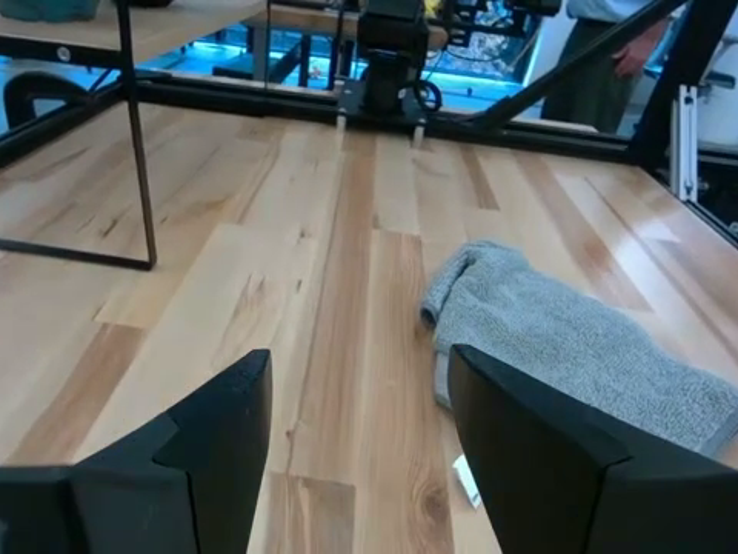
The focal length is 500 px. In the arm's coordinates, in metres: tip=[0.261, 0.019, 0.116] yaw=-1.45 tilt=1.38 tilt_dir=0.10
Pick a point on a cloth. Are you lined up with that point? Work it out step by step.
Cloth: pixel (571, 347)
Going straight down, the gripper lands: below the image
Offset right in the image ≈ 0.160 m
Offset up in the image ≈ 0.158 m
Image right, in the arm's axes = (cos(yaw), sin(yaw)) = (cos(-1.45), sin(-1.45)) = (0.121, -0.993)
Image up, in the arm's axes = (-sin(yaw), cos(yaw)) = (0.993, 0.121)
Move = offset right × image right + offset up × image up = 0.160 × (0.121, -0.993) + 0.158 × (0.993, 0.121) = (0.176, -0.140) m
Goal = tip + move = (0.261, 0.019) + (0.176, -0.140) = (0.437, -0.121) m
Length of the move = √(0.176² + (-0.140)²) = 0.225 m
Lined up (within 0.02 m)? 0.225 ≥ 0.02, so no
